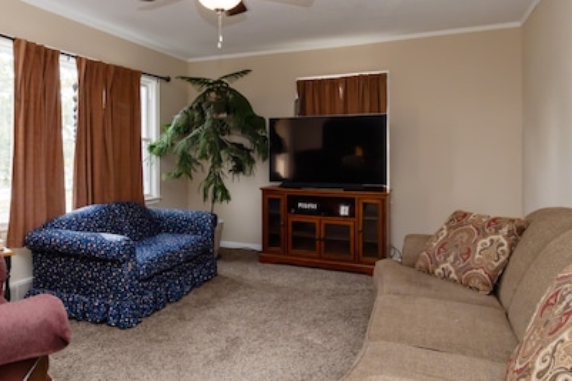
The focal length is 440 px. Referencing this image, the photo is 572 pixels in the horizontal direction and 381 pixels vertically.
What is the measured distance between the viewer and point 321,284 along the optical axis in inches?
161

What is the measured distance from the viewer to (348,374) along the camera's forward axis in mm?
1596

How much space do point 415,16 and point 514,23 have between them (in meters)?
1.05

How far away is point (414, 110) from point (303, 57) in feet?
4.51

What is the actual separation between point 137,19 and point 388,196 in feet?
9.68

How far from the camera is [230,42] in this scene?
4.78 metres

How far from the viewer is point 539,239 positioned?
2426 mm

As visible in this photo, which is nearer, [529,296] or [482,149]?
[529,296]

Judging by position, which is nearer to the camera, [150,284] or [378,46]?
[150,284]

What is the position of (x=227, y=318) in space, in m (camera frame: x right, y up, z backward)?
(-0.44, -0.93, -3.17)

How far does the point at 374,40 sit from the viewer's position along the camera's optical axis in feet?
16.0

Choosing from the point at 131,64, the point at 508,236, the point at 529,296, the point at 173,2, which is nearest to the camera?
the point at 529,296

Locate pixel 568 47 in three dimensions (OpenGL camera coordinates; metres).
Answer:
(1.75, 0.91, -3.03)

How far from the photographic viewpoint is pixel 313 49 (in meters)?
5.12

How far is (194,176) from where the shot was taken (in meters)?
5.62

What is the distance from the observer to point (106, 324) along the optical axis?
295 centimetres

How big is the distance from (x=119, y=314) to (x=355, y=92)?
3.36 meters

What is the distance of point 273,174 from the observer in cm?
494

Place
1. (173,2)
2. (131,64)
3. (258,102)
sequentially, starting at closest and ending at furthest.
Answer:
(173,2)
(131,64)
(258,102)

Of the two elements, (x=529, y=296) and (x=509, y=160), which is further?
(x=509, y=160)

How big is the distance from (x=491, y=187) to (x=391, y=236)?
1083 mm

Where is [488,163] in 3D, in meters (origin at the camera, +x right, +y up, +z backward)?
(1.99, 0.28, -4.75)

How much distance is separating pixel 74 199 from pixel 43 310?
2.37 metres
